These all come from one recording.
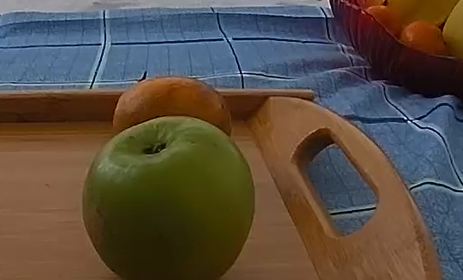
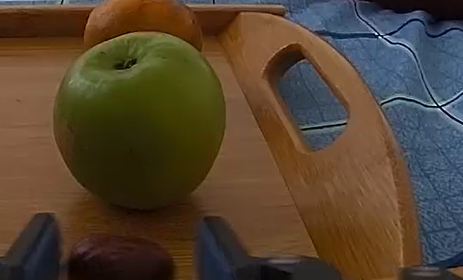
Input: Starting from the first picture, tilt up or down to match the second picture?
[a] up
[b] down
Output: [b]
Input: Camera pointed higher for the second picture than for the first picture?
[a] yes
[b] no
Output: [b]
